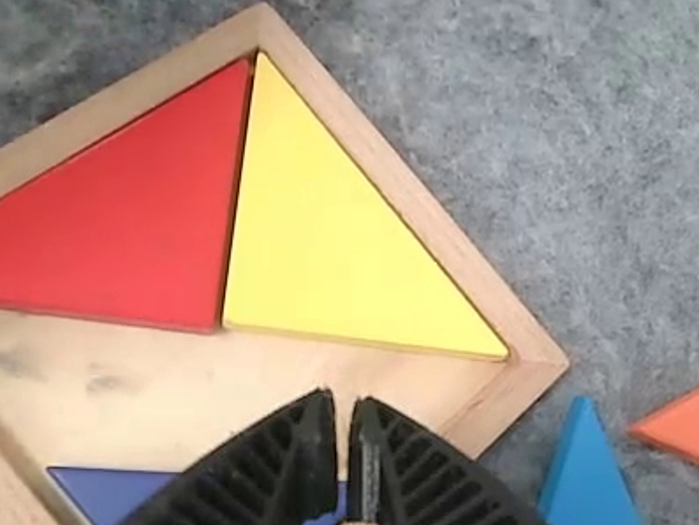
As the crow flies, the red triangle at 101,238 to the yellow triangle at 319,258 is 48 mm.
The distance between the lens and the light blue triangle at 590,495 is 185 mm.
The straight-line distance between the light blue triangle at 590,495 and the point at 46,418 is 124 mm.
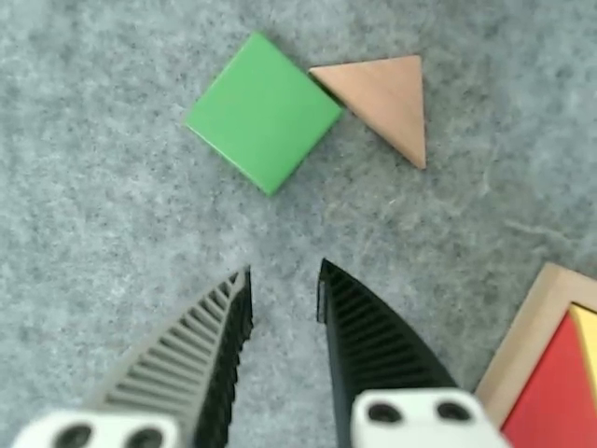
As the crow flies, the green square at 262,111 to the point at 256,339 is 79 mm.
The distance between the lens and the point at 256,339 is 151 mm.
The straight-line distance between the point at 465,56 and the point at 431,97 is 17 mm.
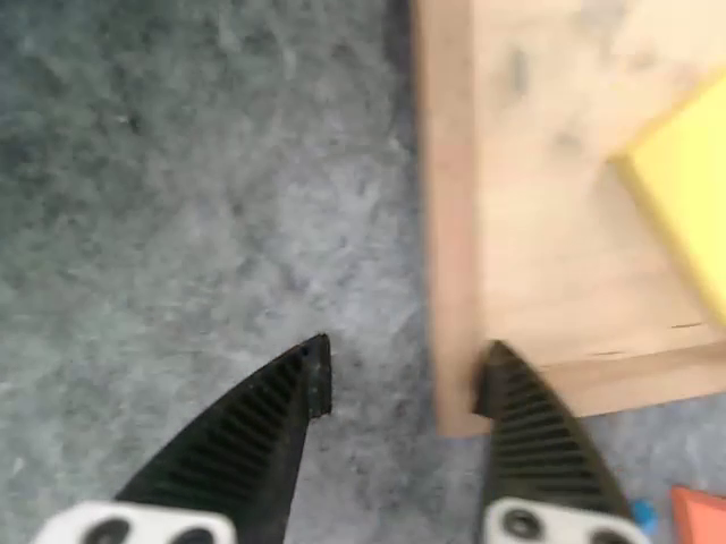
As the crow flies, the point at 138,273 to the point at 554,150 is 94 mm.
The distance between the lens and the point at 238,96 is 101 mm.
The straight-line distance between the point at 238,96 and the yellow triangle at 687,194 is 100 mm.
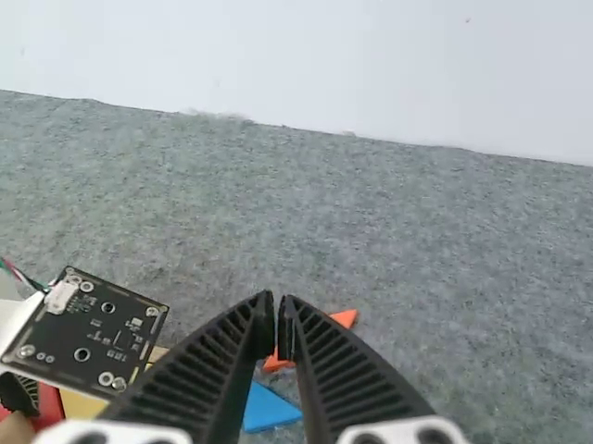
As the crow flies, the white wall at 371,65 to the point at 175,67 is 208 mm.
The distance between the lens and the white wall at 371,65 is 405 mm.
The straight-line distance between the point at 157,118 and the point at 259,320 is 364 mm.
